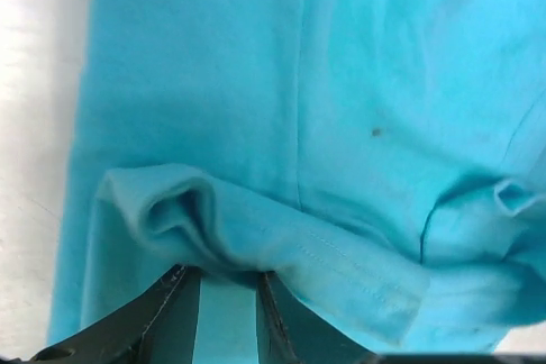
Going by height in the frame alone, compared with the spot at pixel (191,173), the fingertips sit lower.
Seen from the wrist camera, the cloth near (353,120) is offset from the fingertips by 4.4 cm right.
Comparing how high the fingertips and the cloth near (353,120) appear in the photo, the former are lower.
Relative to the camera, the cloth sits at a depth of 15.5 cm.
